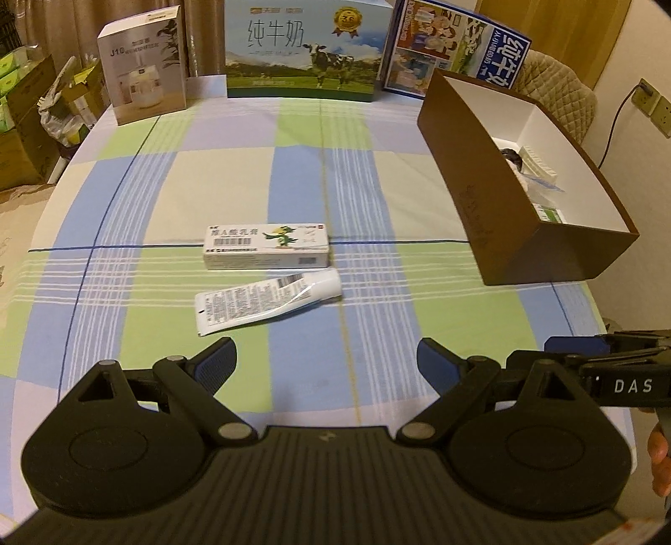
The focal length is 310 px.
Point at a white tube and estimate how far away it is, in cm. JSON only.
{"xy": [269, 300], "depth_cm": 28.3}
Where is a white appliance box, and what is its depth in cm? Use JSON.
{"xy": [143, 71], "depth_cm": 36.4}
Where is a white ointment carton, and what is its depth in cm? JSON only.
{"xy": [266, 245], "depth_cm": 30.3}
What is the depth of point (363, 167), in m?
0.423
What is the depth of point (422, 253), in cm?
35.1
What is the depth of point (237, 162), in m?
0.398
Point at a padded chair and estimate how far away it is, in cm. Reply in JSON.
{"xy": [558, 92], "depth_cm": 56.4}
